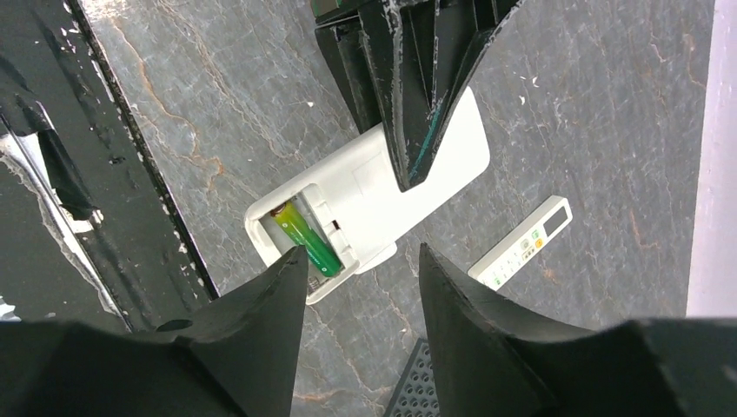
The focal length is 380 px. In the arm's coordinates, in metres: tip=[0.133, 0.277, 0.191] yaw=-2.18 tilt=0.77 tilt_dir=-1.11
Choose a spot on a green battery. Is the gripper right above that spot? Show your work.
Green battery: pixel (290, 221)
Going straight down, the gripper lands at: (341, 236)
Error right in the image ≈ -0.023 m
Error up in the image ≈ 0.010 m
Image right, in the arm's axes = (cos(yaw), sin(yaw)) = (cos(-2.18), sin(-2.18)) = (-0.572, -0.820)
Image up, in the arm's axes = (-sin(yaw), cos(yaw)) = (0.820, -0.572)
Move = error right * image right + error up * image up = -0.023 * (-0.572, -0.820) + 0.010 * (0.820, -0.572) = (0.021, 0.013) m
New position = tip + move = (0.133, 0.277) + (0.021, 0.013) = (0.154, 0.290) m
Distance to move = sqrt(0.021^2 + 0.013^2) = 0.025 m
Lined up (within 0.02 m)? 0.025 >= 0.02, so no
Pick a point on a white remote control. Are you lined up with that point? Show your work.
White remote control: pixel (513, 252)
Going straight down, the gripper lands at: (341, 236)
Error right in the image ≈ 0.260 m
Error up in the image ≈ -0.094 m
Image right, in the arm's axes = (cos(yaw), sin(yaw)) = (cos(-2.18), sin(-2.18)) = (-0.572, -0.820)
Image up, in the arm's axes = (-sin(yaw), cos(yaw)) = (0.820, -0.572)
Move = error right * image right + error up * image up = 0.260 * (-0.572, -0.820) + (-0.094) * (0.820, -0.572) = (-0.226, -0.159) m
New position = tip + move = (0.133, 0.277) + (-0.226, -0.159) = (-0.093, 0.118) m
Distance to move = sqrt((-0.226)^2 + (-0.159)^2) = 0.276 m
Lined up (within 0.02 m)? 0.276 >= 0.02, so no
